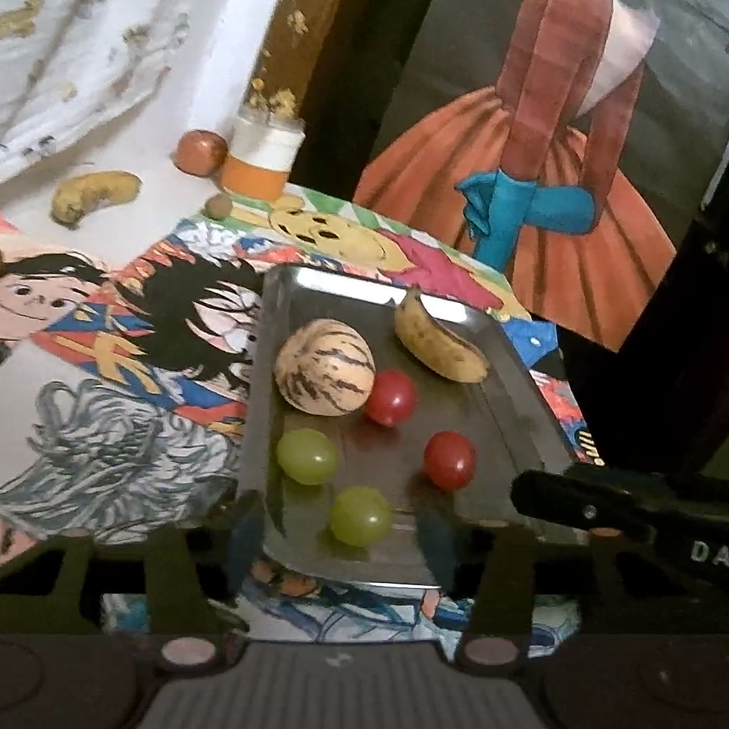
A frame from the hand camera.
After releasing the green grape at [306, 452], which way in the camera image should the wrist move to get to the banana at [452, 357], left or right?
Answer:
right
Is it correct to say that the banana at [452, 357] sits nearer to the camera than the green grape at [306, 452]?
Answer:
no
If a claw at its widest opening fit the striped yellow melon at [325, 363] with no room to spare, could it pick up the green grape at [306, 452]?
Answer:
yes
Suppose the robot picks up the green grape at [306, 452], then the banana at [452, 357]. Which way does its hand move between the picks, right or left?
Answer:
right
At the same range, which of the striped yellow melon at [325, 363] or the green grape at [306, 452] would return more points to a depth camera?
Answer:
the striped yellow melon
